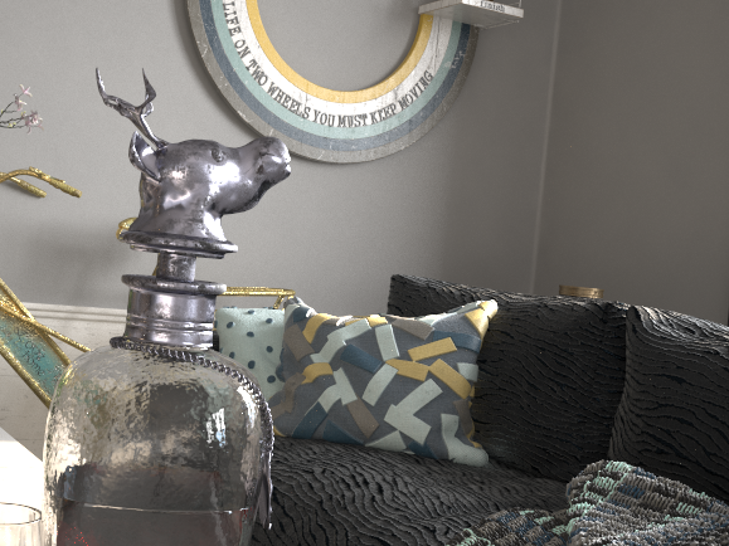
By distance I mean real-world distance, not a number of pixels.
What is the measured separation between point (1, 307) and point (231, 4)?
118 cm

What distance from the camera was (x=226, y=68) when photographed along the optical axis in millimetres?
3443

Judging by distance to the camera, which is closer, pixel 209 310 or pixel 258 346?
pixel 209 310

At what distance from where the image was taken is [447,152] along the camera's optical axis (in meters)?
3.93

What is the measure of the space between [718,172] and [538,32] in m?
0.99

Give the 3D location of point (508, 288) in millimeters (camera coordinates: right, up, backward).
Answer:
(524, -56, -4099)

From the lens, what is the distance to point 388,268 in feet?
12.6

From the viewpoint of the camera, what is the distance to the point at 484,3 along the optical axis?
364 cm

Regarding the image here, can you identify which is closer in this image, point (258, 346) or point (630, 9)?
point (258, 346)

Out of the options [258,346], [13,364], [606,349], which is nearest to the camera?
[606,349]

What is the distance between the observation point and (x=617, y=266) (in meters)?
3.77

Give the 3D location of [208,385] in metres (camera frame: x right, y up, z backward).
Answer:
(-0.10, -0.07, -0.70)

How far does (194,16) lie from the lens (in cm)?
338

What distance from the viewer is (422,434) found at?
2369mm

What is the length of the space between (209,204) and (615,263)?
3.19m

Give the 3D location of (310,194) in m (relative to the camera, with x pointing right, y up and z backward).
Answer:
(-0.18, 0.26, -3.66)

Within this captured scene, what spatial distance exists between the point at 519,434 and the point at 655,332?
0.39 m

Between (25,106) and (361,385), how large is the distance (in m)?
1.42

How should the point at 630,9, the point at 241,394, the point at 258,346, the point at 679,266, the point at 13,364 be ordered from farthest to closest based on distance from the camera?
the point at 630,9 > the point at 679,266 > the point at 13,364 > the point at 258,346 > the point at 241,394

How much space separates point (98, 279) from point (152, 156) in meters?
2.67

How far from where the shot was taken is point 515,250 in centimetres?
411

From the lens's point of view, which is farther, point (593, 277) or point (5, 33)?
point (593, 277)

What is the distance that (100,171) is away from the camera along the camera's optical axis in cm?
330
